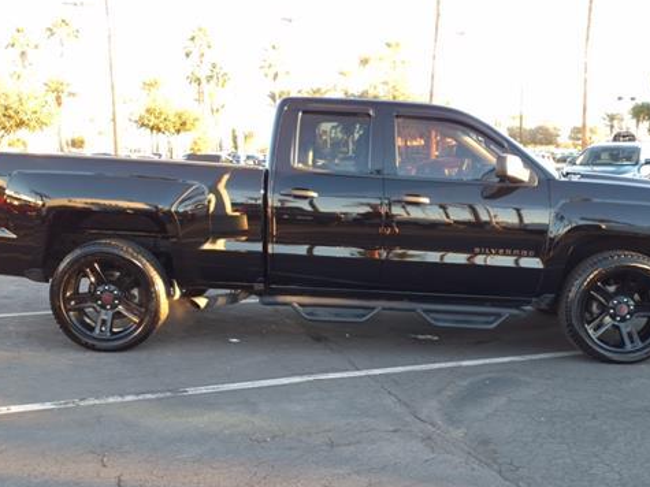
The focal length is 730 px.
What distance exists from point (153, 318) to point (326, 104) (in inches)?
88.2

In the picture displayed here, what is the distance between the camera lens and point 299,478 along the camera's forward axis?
3762 mm

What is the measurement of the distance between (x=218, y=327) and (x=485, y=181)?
288cm

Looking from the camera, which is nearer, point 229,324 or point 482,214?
point 482,214

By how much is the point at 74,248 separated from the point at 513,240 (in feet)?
12.0

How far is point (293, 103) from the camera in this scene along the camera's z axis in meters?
6.11

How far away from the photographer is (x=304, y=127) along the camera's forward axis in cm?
601

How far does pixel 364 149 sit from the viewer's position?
5938 millimetres

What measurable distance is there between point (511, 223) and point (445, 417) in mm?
1826

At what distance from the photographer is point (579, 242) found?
5787 millimetres

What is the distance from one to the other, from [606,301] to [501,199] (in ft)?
4.02

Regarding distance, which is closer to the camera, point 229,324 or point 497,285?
point 497,285

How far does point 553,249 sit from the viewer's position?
574 cm

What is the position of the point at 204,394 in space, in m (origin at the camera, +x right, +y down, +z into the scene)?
(-0.83, 1.04, 5.06)

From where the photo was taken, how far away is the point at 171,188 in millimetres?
5909

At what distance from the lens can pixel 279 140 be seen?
599 cm

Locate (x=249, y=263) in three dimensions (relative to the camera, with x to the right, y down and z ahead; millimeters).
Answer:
(-611, 163, 6007)

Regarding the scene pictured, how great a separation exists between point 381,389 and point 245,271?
1586mm

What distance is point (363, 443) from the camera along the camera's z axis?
420cm

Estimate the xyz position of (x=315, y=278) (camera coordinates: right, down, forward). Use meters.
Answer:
(-0.08, 0.29, 6.00)

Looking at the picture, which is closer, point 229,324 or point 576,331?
point 576,331
